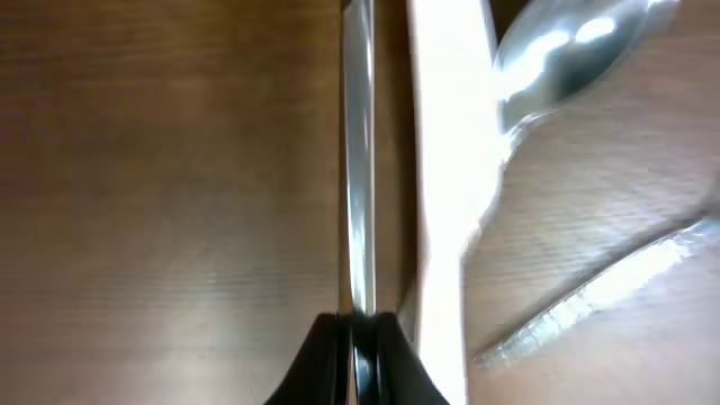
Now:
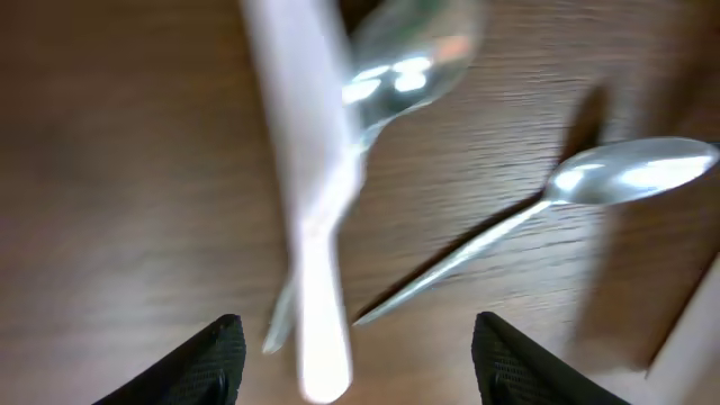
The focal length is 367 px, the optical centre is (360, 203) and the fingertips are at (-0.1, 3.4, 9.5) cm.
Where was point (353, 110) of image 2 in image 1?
[500, 107]
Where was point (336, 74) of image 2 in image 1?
[490, 60]
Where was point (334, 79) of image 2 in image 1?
[489, 64]
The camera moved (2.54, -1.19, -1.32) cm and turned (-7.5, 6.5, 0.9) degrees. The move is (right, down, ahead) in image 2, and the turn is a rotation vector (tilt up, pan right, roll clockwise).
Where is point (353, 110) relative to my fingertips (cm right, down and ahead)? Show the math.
Same point in image 1: (500, 107)
Lens distortion: small
Without the rotation = (500, 107) rotated by (7.5, -6.5, -0.9) degrees = (457, 56)
Parallax in x = 457 - 353 = 104 px
Pixels from centre = 457 - 360 = 97 px
Depth = (focal length * move right - pixels from centre * move ahead) / parallax = (367 * 2.54 - 97 * (-1.32)) / 104 = (932.18 - (-128.04)) / 104 = 1060.22 / 104 = 10.2 cm
Right of the camera = (x - centre x) * depth / focal length = (353 - 360) * 10.2 / 367 = -0.2 cm
Down from the camera = (y - centre y) * depth / focal length = (110 - 203) * 10.2 / 367 = -2.6 cm
Offset = (right, down, depth) - fingertips = (-0.2, -2.6, 10.2) - (-0.1, 3.4, 9.5) = (-0.1, -6.0, 0.7) cm
Would closing now pinch that exact spot? no
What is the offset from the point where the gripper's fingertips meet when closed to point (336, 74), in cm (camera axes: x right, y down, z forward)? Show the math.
Same point in image 1: (490, 60)
Lens distortion: small
Without the rotation = (490, 60) rotated by (7.5, -6.5, -0.9) degrees = (449, 6)
Parallax in x = 449 - 336 = 113 px
Pixels from centre = 449 - 360 = 89 px
Depth = (focal length * move right - pixels from centre * move ahead) / parallax = (367 * 2.54 - 89 * (-1.32)) / 113 = (932.18 - (-117.48)) / 113 = 1049.66 / 113 = 9.3 cm
Right of the camera = (x - centre x) * depth / focal length = (336 - 360) * 9.3 / 367 = -0.6 cm
Down from the camera = (y - centre y) * depth / focal length = (74 - 203) * 9.3 / 367 = -3.3 cm
Offset = (right, down, depth) - fingertips = (-0.6, -3.3, 9.3) - (-0.1, 3.4, 9.5) = (-0.5, -6.7, -0.2) cm
Would closing now pinch that exact spot? no
